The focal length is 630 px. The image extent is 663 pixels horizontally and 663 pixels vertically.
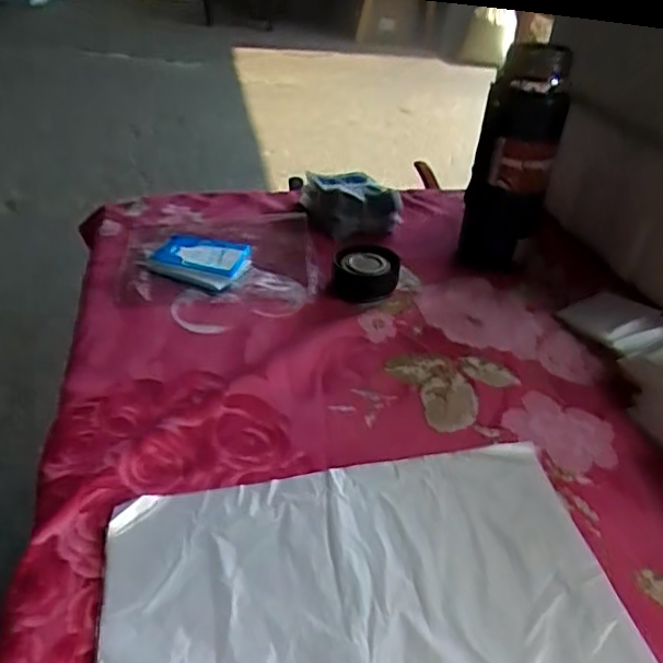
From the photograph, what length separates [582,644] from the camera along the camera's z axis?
360 millimetres

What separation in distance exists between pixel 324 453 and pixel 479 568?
132 millimetres

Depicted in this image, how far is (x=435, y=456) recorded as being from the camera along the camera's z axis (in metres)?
0.467

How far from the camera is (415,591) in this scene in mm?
382

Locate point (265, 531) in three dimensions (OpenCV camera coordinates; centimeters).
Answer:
(-4.2, 12.8, 40.5)

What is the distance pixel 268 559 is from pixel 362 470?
0.308ft

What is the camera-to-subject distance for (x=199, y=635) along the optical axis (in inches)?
13.86

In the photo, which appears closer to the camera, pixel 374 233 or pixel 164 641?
pixel 164 641

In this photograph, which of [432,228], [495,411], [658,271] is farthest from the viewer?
[432,228]

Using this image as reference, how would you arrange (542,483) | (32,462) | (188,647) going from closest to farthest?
(188,647) < (542,483) < (32,462)

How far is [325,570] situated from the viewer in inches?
15.20

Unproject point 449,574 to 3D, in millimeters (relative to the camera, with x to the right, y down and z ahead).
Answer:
(73, 151, 392)

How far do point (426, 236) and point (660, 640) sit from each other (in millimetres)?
476

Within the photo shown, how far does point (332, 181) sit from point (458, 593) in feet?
1.491

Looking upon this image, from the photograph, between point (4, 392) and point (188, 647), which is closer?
point (188, 647)

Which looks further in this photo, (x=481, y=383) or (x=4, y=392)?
(x=4, y=392)

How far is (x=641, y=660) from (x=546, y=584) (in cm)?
6.1

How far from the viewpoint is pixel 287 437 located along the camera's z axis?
1.562 feet

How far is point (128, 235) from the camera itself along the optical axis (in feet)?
2.285

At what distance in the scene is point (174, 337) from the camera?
1.843ft

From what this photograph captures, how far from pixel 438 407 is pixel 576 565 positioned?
157 millimetres

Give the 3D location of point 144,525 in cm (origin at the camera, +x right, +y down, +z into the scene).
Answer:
(-11.8, 12.3, 39.9)

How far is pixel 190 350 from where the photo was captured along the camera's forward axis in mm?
548
